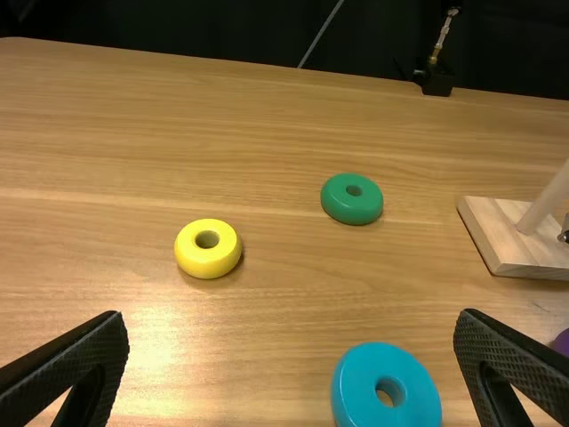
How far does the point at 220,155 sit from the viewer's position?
367 millimetres

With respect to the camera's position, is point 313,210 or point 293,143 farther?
point 293,143

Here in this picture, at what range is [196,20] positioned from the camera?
0.59 meters

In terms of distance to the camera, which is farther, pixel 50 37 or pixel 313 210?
pixel 50 37

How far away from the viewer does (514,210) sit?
32.7 centimetres

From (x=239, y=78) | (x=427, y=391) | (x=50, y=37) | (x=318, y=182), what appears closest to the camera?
(x=427, y=391)

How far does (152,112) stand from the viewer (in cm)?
41.5

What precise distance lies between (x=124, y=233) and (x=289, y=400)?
0.18 metres

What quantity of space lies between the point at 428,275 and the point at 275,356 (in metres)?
0.14

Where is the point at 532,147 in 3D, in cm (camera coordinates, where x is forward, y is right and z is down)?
(47.0, 33.4, -8.8)

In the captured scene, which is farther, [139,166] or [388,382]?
[139,166]

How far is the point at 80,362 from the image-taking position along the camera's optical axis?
6.5cm

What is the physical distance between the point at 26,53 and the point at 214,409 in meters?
0.56

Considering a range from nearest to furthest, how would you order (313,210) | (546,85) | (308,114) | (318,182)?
(313,210) → (318,182) → (308,114) → (546,85)

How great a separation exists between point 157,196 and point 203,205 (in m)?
0.04

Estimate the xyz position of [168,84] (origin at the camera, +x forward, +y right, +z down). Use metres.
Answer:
(0.472, -0.162, -0.173)

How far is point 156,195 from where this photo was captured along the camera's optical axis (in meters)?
0.31

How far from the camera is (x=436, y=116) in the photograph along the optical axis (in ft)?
1.66

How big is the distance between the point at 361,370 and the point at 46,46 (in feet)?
2.01

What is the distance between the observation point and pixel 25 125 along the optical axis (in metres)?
0.36

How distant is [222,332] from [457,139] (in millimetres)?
398

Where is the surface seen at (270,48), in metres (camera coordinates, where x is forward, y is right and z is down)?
(0.623, -0.030, -0.294)

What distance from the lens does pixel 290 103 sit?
1.563ft
